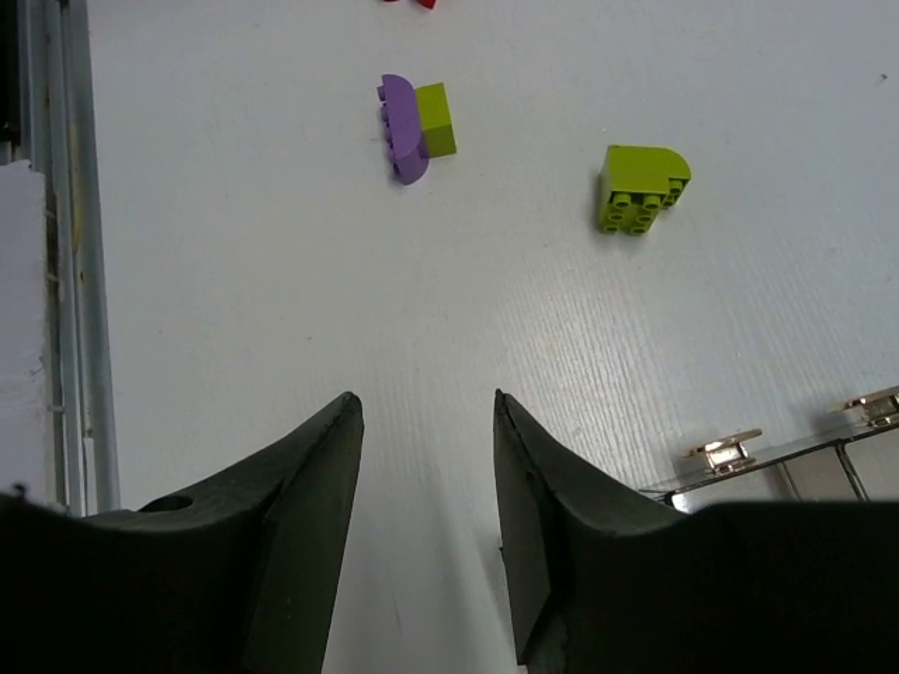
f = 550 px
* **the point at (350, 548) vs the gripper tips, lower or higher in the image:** lower
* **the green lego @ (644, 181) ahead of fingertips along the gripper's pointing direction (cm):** 18
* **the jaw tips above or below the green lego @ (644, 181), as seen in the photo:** below
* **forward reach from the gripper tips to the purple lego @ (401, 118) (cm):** 24
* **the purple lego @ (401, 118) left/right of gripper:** left
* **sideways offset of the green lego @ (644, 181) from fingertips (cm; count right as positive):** 11
